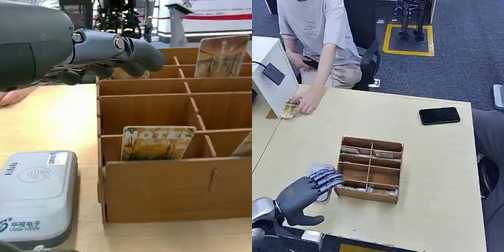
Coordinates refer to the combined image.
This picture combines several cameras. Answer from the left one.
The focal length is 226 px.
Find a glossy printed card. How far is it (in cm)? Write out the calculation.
Location: (158, 143)
Edge pixels: (121, 143), (189, 143)
Size in pixels = 189 - 121 = 68 px
Physical size ≈ 5.3 cm
Depth = focal length · physical size / size in pixels = 226 · 5.3 / 68 = 17.6 cm
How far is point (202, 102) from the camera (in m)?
0.237
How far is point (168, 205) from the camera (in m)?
0.205
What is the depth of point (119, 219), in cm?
21.2
